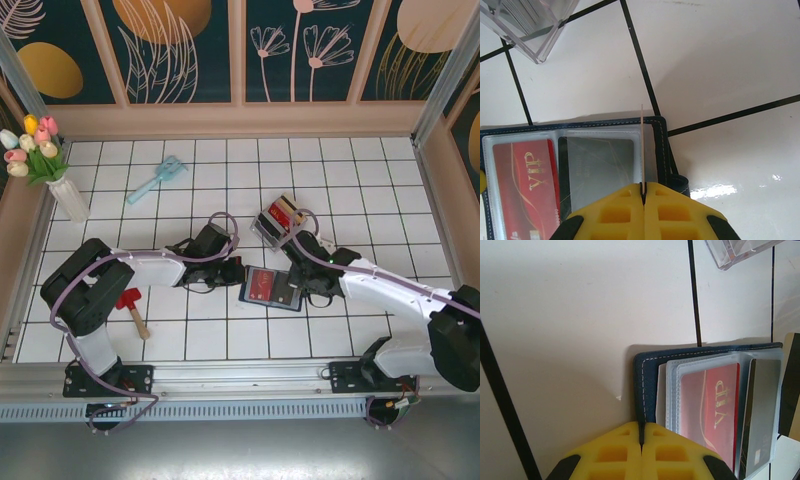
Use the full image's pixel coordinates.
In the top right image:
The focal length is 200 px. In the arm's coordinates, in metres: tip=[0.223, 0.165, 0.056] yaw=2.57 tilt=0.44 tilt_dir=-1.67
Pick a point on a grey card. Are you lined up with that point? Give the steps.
Grey card: pixel (600, 165)
Spot straight below the gripper: (655, 171)
Error right in the image: about -0.038 m
Error up in the image: about 0.003 m
Image right, in the arm's axes = (cos(yaw), sin(yaw)) = (cos(2.57), sin(2.57)) = (-0.841, 0.541)
Image up, in the arm's axes = (-sin(yaw), cos(yaw)) = (-0.541, -0.841)
Move = error right * image right + error up * image up = -0.038 * (-0.841, 0.541) + 0.003 * (-0.541, -0.841) = (0.030, -0.023) m
New position = tip + move = (0.223, 0.165) + (0.030, -0.023) = (0.253, 0.142) m
Distance to move = sqrt(0.030^2 + (-0.023)^2) = 0.038 m
Lined up (within 0.02 m)? 0.038 >= 0.02, so no
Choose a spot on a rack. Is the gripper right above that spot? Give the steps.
Rack: pixel (525, 25)
Spot straight below the gripper: (655, 171)
Error right in the image: about -0.098 m
Error up in the image: about 0.105 m
Image right, in the arm's axes = (cos(yaw), sin(yaw)) = (cos(2.57), sin(2.57)) = (-0.841, 0.541)
Image up, in the arm's axes = (-sin(yaw), cos(yaw)) = (-0.541, -0.841)
Move = error right * image right + error up * image up = -0.098 * (-0.841, 0.541) + 0.105 * (-0.541, -0.841) = (0.026, -0.141) m
New position = tip + move = (0.223, 0.165) + (0.026, -0.141) = (0.249, 0.024) m
Distance to move = sqrt(0.026^2 + (-0.141)^2) = 0.143 m
Lined up (within 0.02 m)? 0.143 >= 0.02, so no
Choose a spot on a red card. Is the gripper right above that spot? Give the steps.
Red card: pixel (525, 185)
Spot straight below the gripper: (655, 171)
Error right in the image: about -0.101 m
Error up in the image: about -0.016 m
Image right, in the arm's axes = (cos(yaw), sin(yaw)) = (cos(2.57), sin(2.57)) = (-0.841, 0.541)
Image up, in the arm's axes = (-sin(yaw), cos(yaw)) = (-0.541, -0.841)
Move = error right * image right + error up * image up = -0.101 * (-0.841, 0.541) + (-0.016) * (-0.541, -0.841) = (0.094, -0.041) m
New position = tip + move = (0.223, 0.165) + (0.094, -0.041) = (0.317, 0.124) m
Distance to move = sqrt(0.094^2 + (-0.041)^2) = 0.103 m
Lined up (within 0.02 m)? 0.103 >= 0.02, so no
